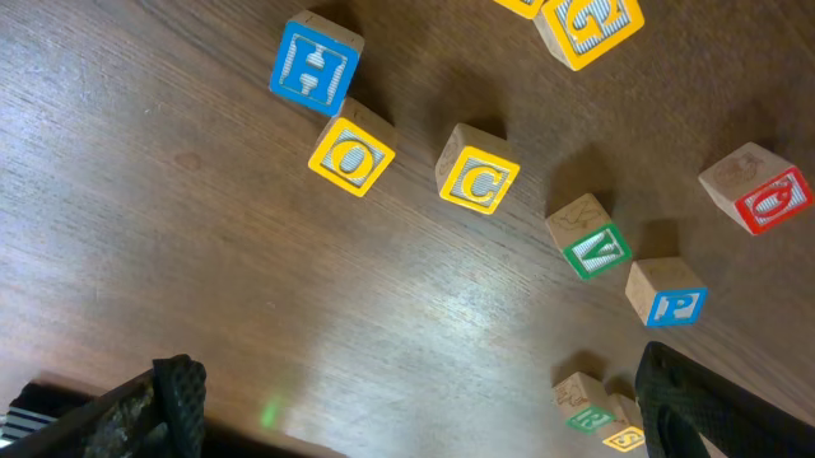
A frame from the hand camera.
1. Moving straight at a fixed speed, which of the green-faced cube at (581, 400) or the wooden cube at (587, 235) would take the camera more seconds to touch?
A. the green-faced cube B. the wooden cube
A
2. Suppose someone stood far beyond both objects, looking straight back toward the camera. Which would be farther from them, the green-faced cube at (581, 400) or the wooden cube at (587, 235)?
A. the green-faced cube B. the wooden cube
B
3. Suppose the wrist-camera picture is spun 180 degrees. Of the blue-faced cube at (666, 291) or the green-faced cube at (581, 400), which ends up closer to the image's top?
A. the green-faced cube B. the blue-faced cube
A
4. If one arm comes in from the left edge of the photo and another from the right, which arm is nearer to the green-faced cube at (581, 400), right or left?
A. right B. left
A
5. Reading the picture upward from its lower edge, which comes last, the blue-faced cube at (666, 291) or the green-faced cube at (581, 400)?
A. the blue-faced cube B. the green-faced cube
A
